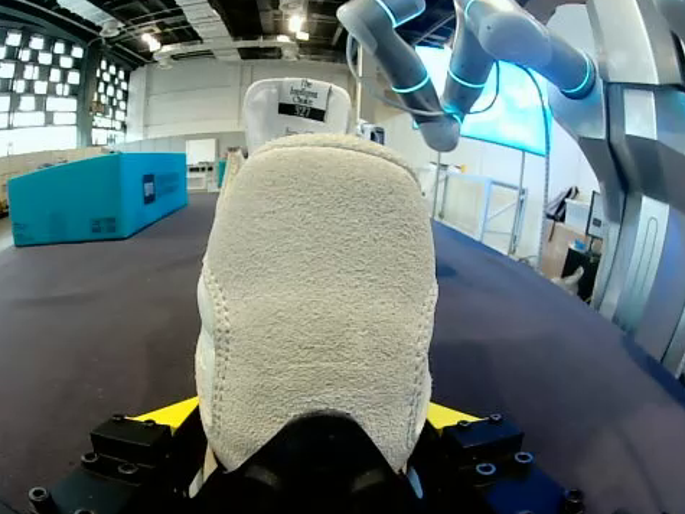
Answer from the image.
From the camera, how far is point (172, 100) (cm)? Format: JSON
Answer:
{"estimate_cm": 617.5}
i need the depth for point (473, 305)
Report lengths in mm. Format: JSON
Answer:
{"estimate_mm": 280}
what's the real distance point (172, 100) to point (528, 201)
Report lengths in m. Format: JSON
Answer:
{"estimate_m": 7.874}
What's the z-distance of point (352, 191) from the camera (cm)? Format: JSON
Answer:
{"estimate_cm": 6.5}
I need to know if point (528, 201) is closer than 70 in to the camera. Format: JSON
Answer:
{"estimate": false}
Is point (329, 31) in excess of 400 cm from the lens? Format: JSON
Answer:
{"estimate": true}
